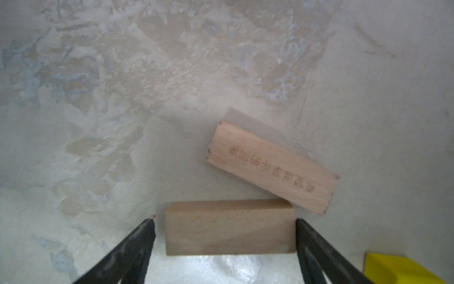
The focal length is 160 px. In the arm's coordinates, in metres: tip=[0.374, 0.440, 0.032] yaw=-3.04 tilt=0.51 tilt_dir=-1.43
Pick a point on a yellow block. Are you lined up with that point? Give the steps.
Yellow block: at (386, 269)
Where the gripper would land: (222, 231)
Error right in the picture ≈ 0.094 m
Error up in the picture ≈ -0.021 m
Picture right, in the arm's axes = (cos(yaw), sin(yaw)) = (cos(-3.04), sin(-3.04)) = (-0.995, -0.101)
Picture up, in the arm's axes = (-sin(yaw), cos(yaw)) = (0.101, -0.995)
Move = error right × picture right + error up × picture up = 0.094 × (-0.995, -0.101) + (-0.021) × (0.101, -0.995) = (-0.096, 0.011) m
Target = tip + move = (0.374, 0.440) + (-0.096, 0.011) = (0.278, 0.451) m
Distance to move = √((-0.096)² + 0.011²) = 0.097 m
Lined up (within 0.02 m)? 0.097 ≥ 0.02, so no
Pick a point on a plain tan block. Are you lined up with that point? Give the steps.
Plain tan block: at (235, 227)
Where the gripper would land: (222, 231)
Error right in the picture ≈ 0.007 m
Error up in the picture ≈ 0.002 m
Picture right, in the arm's axes = (cos(yaw), sin(yaw)) = (cos(-3.04), sin(-3.04)) = (-0.995, -0.101)
Picture up, in the arm's axes = (-sin(yaw), cos(yaw)) = (0.101, -0.995)
Move = error right × picture right + error up × picture up = 0.007 × (-0.995, -0.101) + 0.002 × (0.101, -0.995) = (-0.007, -0.003) m
Target = tip + move = (0.374, 0.440) + (-0.007, -0.003) = (0.367, 0.437) m
Distance to move = √((-0.007)² + (-0.003)²) = 0.008 m
Lined up (within 0.02 m)? 0.008 < 0.02, so yes
